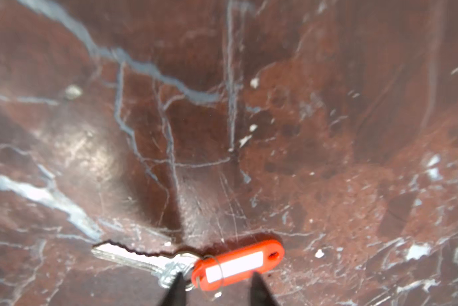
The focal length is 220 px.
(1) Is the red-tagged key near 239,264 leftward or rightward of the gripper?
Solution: right
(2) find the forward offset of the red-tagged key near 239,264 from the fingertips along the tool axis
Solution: 1.8 cm
